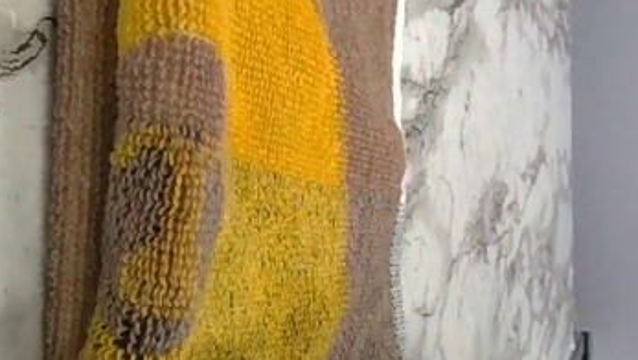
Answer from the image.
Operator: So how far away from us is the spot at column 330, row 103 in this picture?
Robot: Approximately 0.18 meters
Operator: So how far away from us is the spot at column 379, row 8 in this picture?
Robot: Approximately 0.21 meters
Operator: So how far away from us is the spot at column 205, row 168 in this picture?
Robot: Approximately 0.12 meters
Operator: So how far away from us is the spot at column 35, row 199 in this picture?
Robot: Approximately 0.12 meters
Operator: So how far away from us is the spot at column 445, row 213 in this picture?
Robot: Approximately 0.33 meters
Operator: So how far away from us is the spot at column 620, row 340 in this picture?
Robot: Approximately 0.78 meters
